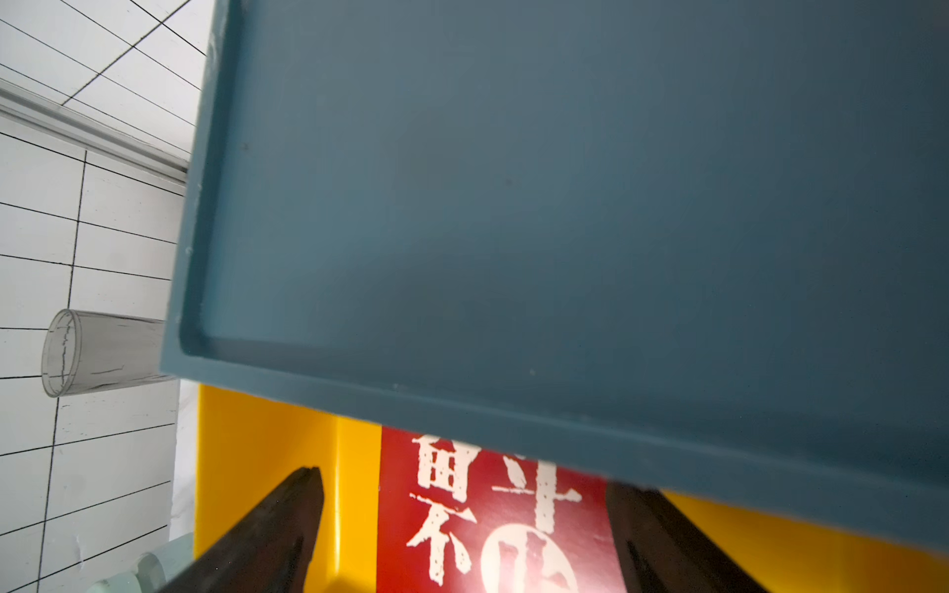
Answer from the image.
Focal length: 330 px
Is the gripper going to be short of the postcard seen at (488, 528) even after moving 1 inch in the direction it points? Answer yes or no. No
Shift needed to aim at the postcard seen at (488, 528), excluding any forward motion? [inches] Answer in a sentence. For the TCP to aim directly at the postcard seen at (488, 528), the required in-plane correction is 0.3 inches to the right and 1.6 inches down.
